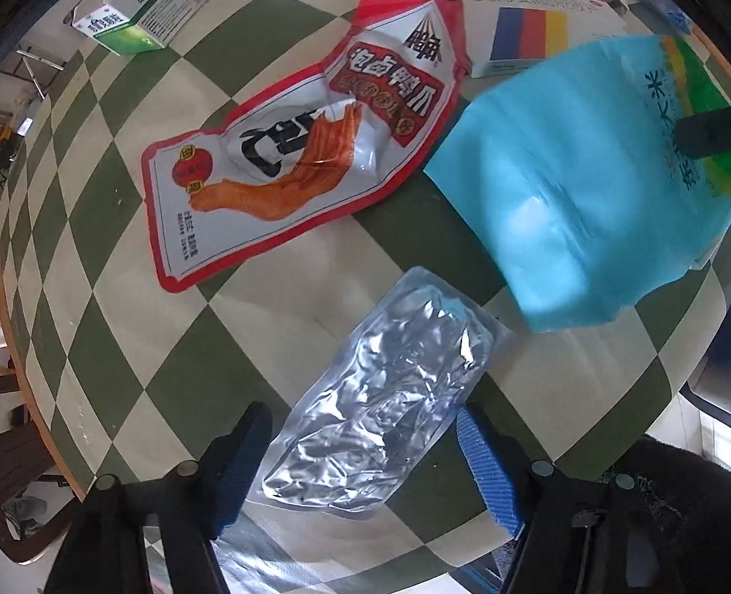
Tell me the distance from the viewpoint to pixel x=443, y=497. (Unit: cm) Around 8 cm
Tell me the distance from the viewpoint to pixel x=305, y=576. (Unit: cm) Around 9 cm
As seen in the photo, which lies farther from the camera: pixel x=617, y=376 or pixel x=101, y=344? Pixel x=101, y=344
